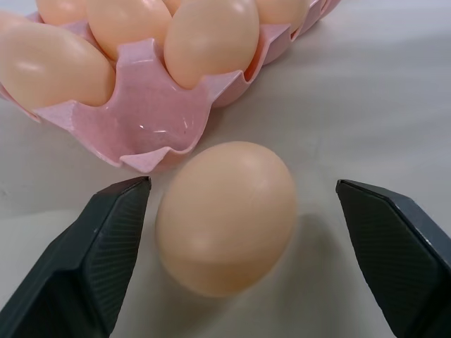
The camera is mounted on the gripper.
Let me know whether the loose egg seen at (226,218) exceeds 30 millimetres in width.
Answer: yes
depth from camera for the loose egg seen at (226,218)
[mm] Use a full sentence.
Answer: The camera's distance to the loose egg seen at (226,218) comes out to 74 millimetres.
